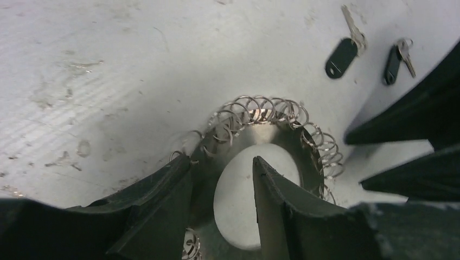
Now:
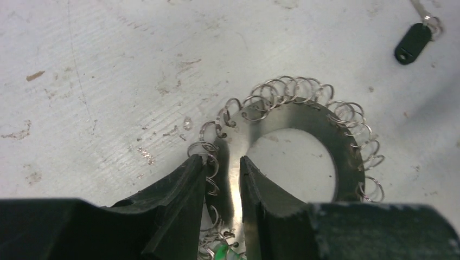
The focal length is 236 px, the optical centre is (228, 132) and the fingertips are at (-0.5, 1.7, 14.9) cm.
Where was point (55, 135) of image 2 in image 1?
out of view
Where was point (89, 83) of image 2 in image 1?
out of view
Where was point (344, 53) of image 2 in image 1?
[279, 63]
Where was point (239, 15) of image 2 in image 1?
[159, 5]
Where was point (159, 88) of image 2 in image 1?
[37, 99]
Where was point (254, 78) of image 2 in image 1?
[177, 89]
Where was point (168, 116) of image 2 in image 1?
[54, 139]
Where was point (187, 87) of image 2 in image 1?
[82, 99]
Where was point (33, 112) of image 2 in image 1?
out of view
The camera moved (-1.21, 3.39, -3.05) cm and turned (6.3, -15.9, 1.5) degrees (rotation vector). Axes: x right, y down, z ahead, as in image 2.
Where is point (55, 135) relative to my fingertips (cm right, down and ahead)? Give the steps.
Same point in image 1: out of view, so can't triangulate
Depth ≈ 16.5 cm
Right of the camera ≈ -12.3 cm
Down from the camera ≈ 0.2 cm
From the fingertips = (right, down, depth) − fingertips = (-12.3, 0.2, 16.5) − (-0.5, 1.7, 14.9) = (-11.8, -1.5, 1.6) cm
Between the fingers? no
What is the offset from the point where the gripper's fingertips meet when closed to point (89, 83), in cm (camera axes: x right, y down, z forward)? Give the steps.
Same point in image 1: out of view, so can't triangulate
Depth ≈ 17.1 cm
Right of the camera ≈ -10.2 cm
Down from the camera ≈ -3.7 cm
From the fingertips = (right, down, depth) − fingertips = (-10.2, -3.7, 17.1) − (-0.5, 1.7, 14.9) = (-9.7, -5.4, 2.2) cm
Between the fingers? no
